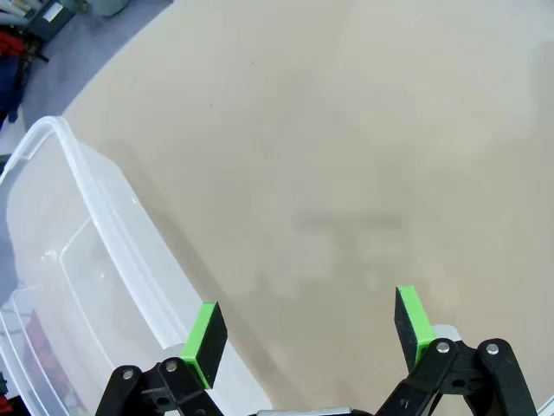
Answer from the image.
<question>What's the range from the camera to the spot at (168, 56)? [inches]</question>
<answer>12 in</answer>
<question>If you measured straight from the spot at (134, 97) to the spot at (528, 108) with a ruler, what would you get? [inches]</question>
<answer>16 in</answer>
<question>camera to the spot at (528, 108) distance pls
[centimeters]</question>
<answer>21 cm</answer>
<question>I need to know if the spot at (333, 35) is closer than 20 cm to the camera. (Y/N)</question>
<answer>N</answer>
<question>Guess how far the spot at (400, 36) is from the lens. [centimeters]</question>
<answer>25 cm</answer>
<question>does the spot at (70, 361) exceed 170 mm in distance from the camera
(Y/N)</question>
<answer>Y</answer>
